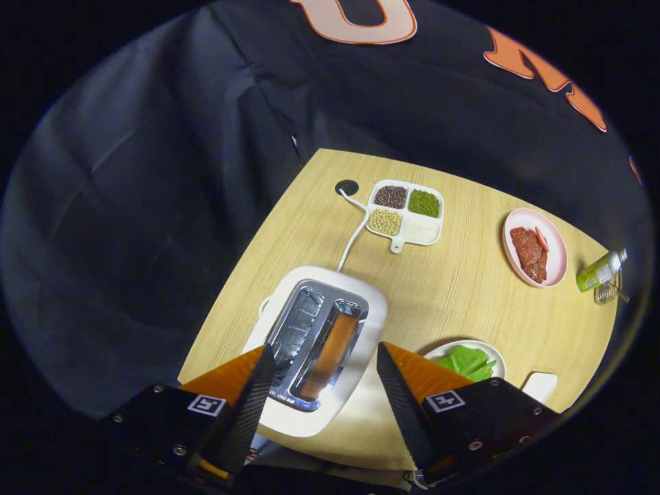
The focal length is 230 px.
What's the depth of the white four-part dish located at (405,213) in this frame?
436 mm.
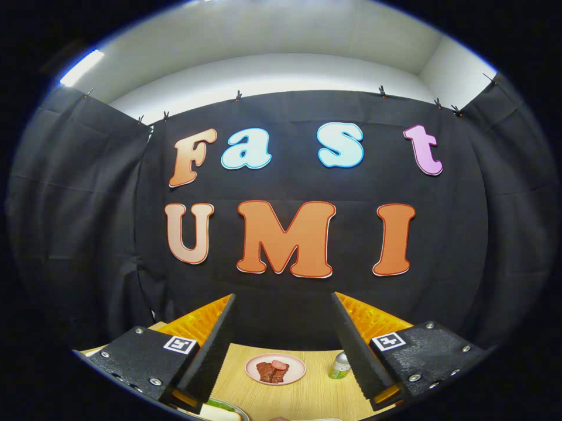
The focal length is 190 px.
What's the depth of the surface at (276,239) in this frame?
654 mm.
